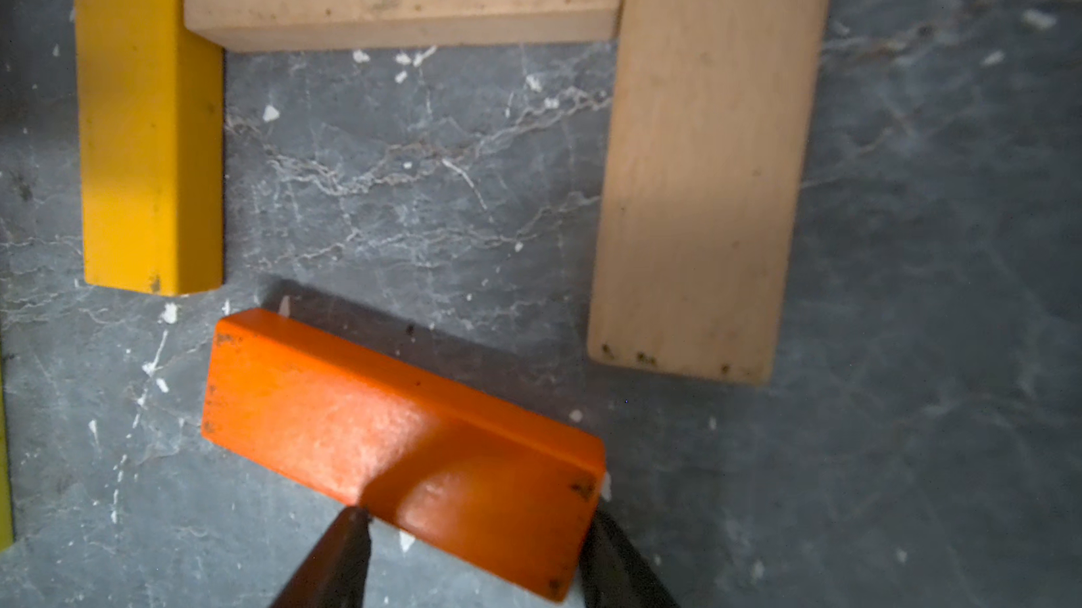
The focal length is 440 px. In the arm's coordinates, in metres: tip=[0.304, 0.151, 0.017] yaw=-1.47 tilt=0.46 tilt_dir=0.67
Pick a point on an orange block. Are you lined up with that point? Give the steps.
Orange block: at (391, 428)
Where the gripper would land: (482, 529)
Gap right in the picture ≈ -0.017 m
Gap up in the picture ≈ 0.022 m
Picture right, in the arm's axes = (cos(yaw), sin(yaw)) = (cos(-1.47), sin(-1.47)) = (0.101, -0.995)
Picture up, in the arm's axes = (-sin(yaw), cos(yaw)) = (0.995, 0.101)
Move = gap right × picture right + gap up × picture up = -0.017 × (0.101, -0.995) + 0.022 × (0.995, 0.101) = (0.020, 0.019) m
New position = tip + move = (0.304, 0.151) + (0.020, 0.019) = (0.324, 0.170) m
Distance to move = √(0.020² + 0.019²) = 0.028 m
Lined up (within 0.02 m)? 0.028 ≥ 0.02, so no
